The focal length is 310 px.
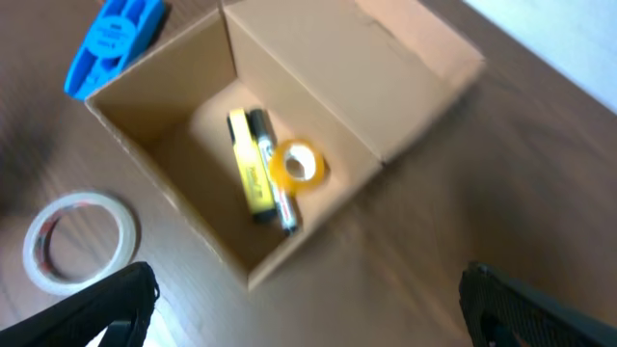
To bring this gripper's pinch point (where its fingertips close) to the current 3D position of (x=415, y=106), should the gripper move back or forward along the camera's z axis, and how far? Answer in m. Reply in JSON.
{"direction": "forward", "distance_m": 0.171}

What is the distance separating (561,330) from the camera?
0.200ft

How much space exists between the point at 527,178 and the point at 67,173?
0.495 m

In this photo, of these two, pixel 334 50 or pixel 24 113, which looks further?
pixel 24 113

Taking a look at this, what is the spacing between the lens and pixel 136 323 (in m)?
0.085

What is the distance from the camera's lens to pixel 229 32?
0.954 ft

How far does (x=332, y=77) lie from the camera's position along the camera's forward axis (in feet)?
0.860

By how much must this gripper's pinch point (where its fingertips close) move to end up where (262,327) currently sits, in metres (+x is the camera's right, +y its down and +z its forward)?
(-0.040, 0.109, 0.193)

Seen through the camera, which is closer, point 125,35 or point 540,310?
point 540,310

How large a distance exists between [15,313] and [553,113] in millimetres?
603

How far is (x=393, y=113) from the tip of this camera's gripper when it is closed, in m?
0.197

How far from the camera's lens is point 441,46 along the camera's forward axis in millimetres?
286

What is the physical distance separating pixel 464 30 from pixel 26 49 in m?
0.529

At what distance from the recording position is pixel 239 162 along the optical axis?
318 millimetres

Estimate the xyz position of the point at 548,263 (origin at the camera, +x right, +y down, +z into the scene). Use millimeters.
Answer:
(253, 95, 323)

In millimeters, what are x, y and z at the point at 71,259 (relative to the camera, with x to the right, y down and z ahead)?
(-222, 83, 293)

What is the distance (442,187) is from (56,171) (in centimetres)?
40.4

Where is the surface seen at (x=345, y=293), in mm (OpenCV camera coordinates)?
(39, 117, 302)

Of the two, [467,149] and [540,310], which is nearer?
[540,310]

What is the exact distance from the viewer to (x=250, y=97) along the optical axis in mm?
356

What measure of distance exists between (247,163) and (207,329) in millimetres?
159

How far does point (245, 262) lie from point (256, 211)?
0.165 ft

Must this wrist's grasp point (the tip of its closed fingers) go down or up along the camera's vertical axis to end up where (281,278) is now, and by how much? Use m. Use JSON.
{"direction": "down", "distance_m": 0.068}

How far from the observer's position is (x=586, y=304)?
0.313 meters

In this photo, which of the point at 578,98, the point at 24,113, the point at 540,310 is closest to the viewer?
the point at 540,310

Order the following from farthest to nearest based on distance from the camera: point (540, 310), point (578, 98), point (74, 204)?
point (578, 98), point (74, 204), point (540, 310)

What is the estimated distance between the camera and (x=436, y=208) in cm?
33.2
